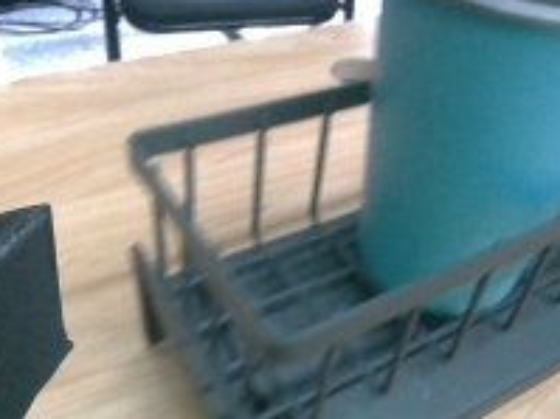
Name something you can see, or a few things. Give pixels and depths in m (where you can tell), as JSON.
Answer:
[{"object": "teal metal cup", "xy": [507, 105], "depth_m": 0.155}, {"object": "dark wire basket", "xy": [274, 305]}]

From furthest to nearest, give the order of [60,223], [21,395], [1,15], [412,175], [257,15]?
[1,15] > [257,15] > [60,223] > [412,175] > [21,395]

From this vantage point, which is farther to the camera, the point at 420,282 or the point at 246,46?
the point at 246,46

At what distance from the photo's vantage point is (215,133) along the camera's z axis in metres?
0.21

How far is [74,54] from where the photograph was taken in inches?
66.77

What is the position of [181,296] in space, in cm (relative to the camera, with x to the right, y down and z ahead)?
(-3.6, 3.2, 22.0)

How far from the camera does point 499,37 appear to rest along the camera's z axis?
0.14m

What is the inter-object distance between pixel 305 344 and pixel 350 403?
90mm

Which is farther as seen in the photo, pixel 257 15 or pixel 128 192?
pixel 257 15

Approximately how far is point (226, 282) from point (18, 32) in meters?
1.89

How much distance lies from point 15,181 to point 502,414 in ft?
0.88

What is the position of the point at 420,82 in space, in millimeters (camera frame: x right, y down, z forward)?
(38, -34, 166)

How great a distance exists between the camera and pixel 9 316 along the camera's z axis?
81 millimetres

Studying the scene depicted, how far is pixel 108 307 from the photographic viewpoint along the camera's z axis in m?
0.27

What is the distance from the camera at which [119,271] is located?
282 millimetres

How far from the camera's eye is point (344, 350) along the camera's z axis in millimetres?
220

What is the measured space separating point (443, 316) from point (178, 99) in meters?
0.25

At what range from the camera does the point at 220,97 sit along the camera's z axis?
419mm
